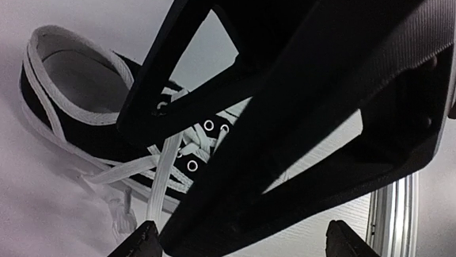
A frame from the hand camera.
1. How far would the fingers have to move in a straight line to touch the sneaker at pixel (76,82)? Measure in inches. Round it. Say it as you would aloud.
Seven inches.
